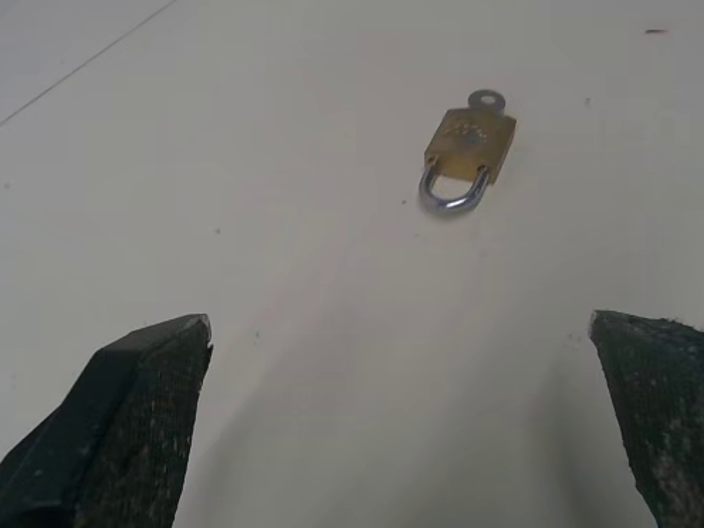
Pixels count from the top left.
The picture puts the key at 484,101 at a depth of 19.2 cm.
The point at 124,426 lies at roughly 6.7 cm from the camera.
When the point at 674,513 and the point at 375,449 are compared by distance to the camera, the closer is the point at 674,513.
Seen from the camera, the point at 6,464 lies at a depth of 6.2 cm.
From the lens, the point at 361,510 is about 12.2 cm away.
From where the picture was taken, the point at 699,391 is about 7.0 cm away.
